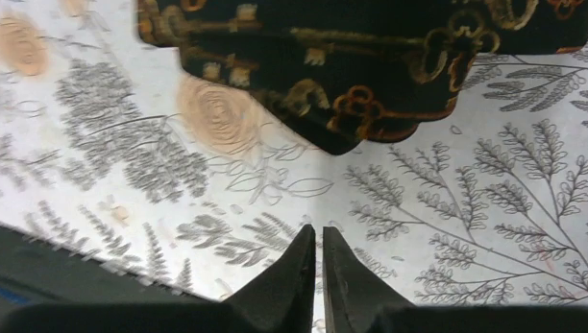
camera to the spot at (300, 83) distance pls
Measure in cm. 9.0cm
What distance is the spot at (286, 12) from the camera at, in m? 0.088m
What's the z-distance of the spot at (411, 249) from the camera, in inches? 6.6in
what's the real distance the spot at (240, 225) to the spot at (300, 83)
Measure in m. 0.119m
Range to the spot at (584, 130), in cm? 12.8cm
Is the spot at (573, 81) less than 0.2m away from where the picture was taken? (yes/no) yes
